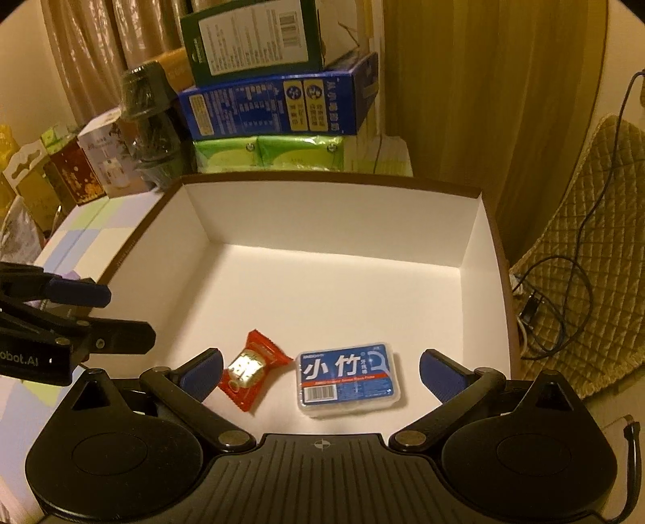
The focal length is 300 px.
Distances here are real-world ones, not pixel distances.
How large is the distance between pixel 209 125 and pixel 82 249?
351 mm

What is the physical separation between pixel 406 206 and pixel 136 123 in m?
0.47

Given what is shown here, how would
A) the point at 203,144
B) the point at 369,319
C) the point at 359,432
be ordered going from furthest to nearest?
the point at 203,144, the point at 369,319, the point at 359,432

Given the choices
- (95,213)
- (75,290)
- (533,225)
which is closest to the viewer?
(75,290)

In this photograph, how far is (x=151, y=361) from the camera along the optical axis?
29.7cm

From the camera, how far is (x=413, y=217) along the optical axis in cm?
29.4

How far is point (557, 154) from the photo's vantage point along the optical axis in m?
0.50

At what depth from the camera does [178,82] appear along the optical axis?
0.38 m

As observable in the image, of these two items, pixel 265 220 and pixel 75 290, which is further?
pixel 265 220

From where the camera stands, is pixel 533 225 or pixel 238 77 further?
pixel 533 225

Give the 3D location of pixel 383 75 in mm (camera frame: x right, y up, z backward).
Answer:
(119, 384, -463)

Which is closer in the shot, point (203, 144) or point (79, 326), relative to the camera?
point (79, 326)

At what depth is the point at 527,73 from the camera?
1.259 feet

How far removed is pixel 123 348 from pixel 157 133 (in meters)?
0.45

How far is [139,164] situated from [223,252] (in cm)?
28.3

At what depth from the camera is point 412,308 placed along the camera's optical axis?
12.17 inches

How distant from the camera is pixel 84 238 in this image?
1.572ft

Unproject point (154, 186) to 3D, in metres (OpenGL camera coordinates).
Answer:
(-0.350, 0.197, -0.546)

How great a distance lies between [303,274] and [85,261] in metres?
0.42

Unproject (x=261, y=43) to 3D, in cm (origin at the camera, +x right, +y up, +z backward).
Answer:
(-7.5, 30.1, -29.3)

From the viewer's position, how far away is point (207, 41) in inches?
11.69

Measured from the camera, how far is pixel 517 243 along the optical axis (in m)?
0.73

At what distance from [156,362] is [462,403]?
0.32m
